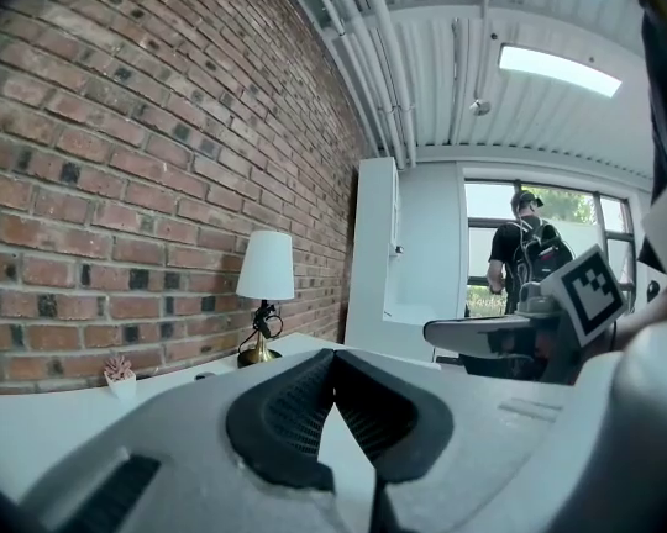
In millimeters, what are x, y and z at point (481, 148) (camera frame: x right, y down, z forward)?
(2104, -1665, 1948)

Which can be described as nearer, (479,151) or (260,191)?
(260,191)

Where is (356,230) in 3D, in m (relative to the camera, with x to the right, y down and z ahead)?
(0.161, -0.257, 1.286)

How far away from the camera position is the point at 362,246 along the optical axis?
126.2 cm

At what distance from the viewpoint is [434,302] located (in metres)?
2.229

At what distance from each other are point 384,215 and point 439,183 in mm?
1773

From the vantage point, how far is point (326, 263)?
1.080 metres

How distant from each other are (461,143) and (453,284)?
2.030 metres

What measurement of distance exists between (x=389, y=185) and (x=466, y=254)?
1.648 meters

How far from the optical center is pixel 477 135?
178.0 cm

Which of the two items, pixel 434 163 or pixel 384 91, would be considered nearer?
pixel 384 91

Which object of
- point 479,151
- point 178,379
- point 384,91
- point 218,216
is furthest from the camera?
point 479,151

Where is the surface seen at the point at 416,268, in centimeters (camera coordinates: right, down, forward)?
(110.4, 2.9, 234.6)

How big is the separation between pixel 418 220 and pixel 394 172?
1308mm

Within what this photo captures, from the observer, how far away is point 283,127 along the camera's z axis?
2.057 ft

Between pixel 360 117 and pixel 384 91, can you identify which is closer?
pixel 384 91

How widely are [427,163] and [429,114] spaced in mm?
791

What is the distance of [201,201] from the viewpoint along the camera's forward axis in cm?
40.3

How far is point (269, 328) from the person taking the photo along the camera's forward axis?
0.676 m

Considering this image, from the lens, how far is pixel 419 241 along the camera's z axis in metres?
2.356

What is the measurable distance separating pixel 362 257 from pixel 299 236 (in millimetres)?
568

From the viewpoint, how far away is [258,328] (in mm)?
465

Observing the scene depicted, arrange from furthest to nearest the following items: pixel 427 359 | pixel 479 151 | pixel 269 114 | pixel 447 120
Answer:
pixel 479 151 → pixel 447 120 → pixel 427 359 → pixel 269 114
